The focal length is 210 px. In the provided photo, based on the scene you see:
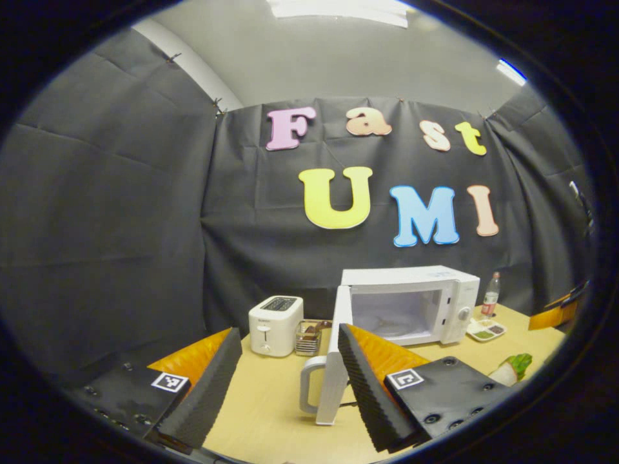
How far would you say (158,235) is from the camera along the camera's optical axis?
2.163ft

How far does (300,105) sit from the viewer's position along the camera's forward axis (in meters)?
1.079

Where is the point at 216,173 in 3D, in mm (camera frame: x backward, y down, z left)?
(-1012, -371, 505)

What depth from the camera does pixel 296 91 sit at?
6.894 feet

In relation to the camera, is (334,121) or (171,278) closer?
(171,278)

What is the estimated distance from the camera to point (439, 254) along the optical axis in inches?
33.99

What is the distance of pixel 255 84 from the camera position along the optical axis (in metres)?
1.992

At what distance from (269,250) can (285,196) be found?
0.983 ft

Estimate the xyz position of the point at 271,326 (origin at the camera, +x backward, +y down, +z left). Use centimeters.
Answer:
(-52.5, 30.7, 10.2)

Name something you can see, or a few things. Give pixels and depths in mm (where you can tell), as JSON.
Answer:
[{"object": "wire basket", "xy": [309, 339]}, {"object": "door", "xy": [332, 360], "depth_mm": 209}, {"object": "white toaster", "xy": [276, 325], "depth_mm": 525}]

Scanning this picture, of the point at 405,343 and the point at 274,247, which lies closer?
the point at 405,343

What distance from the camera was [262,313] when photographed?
542 mm

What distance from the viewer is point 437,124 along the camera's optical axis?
0.941 metres

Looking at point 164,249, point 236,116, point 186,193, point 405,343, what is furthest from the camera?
point 236,116

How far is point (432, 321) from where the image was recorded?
0.524 m

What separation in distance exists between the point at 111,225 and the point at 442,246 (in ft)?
4.523

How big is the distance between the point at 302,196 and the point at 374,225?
0.372 metres

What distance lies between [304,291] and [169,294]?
59.6 cm
